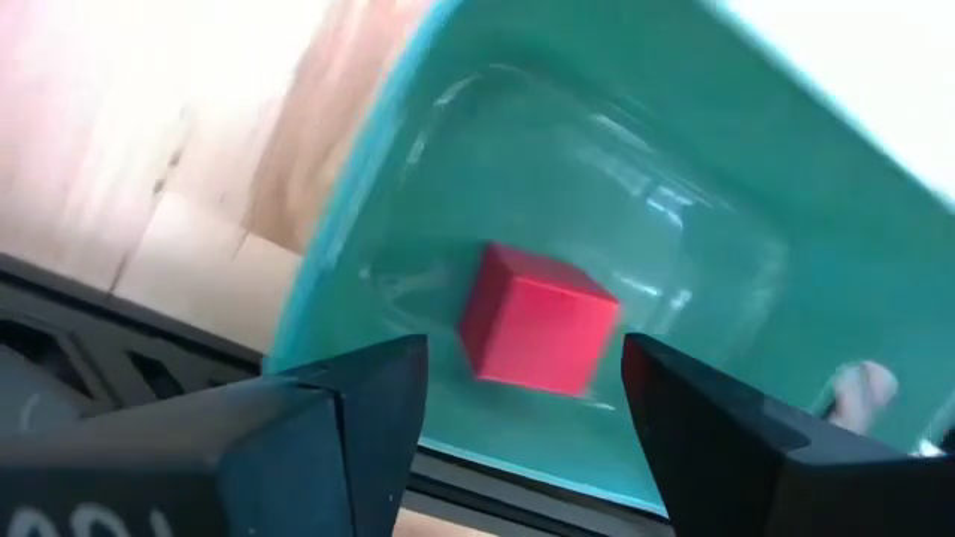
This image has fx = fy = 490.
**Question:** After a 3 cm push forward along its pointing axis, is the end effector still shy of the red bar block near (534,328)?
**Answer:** No.

